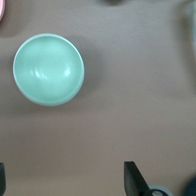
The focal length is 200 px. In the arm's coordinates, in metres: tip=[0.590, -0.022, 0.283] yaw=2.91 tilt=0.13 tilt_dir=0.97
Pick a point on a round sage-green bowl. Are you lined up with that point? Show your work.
Round sage-green bowl: at (48, 69)
Where the gripper would land: (77, 92)
Offset right in the image ≈ -0.060 m
Offset up in the image ≈ 0.041 m
Image right, in the arm's axes = (cos(yaw), sin(yaw)) = (cos(2.91), sin(2.91)) = (-0.973, 0.230)
Image up, in the arm's axes = (-sin(yaw), cos(yaw)) = (-0.230, -0.973)
Move = offset right * image right + offset up * image up = -0.060 * (-0.973, 0.230) + 0.041 * (-0.230, -0.973) = (0.049, -0.054) m
Goal = tip + move = (0.590, -0.022) + (0.049, -0.054) = (0.639, -0.076) m
Distance to move = sqrt(0.049^2 + (-0.054)^2) = 0.073 m
Lined up (within 0.02 m)? 0.073 >= 0.02, so no
